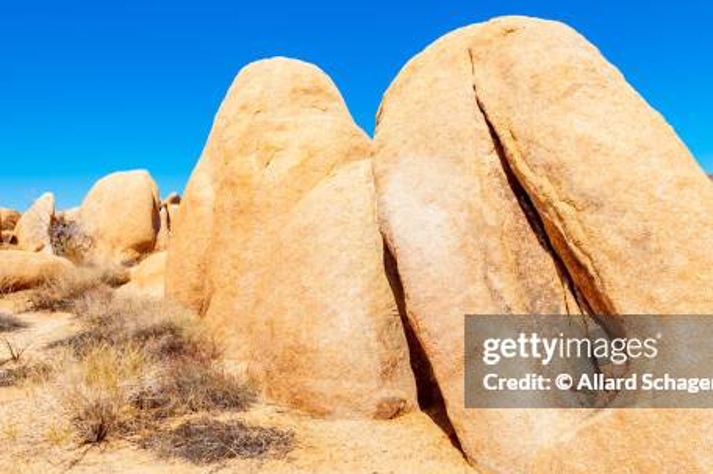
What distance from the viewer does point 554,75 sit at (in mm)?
4345

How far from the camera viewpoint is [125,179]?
18058 millimetres

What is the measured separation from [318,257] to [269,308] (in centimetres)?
74

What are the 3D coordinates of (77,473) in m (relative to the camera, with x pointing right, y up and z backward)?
(-1.85, -1.57, -4.13)

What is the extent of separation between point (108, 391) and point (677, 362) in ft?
13.5

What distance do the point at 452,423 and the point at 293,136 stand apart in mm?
3919

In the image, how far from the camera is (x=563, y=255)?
13.8 ft

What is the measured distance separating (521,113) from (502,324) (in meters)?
1.53

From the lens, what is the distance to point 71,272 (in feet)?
37.6

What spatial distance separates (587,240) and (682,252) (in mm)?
553

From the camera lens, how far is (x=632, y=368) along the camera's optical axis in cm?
363

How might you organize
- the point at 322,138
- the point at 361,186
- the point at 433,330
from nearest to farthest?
1. the point at 433,330
2. the point at 361,186
3. the point at 322,138

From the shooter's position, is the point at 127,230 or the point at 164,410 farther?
the point at 127,230

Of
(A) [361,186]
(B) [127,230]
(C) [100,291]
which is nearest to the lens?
(A) [361,186]

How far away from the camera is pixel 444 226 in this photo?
15.3 feet

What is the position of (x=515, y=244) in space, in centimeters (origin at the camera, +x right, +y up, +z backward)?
(118, -6, -456)

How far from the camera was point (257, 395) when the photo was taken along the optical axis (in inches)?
222

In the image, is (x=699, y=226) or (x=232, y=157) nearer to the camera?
(x=699, y=226)

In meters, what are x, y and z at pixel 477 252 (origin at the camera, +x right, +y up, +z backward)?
(0.90, -0.12, -4.54)

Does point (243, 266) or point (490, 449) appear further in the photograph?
point (243, 266)

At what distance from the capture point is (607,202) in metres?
3.82

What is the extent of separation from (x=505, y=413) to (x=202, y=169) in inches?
227

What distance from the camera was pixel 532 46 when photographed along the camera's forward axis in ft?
15.1
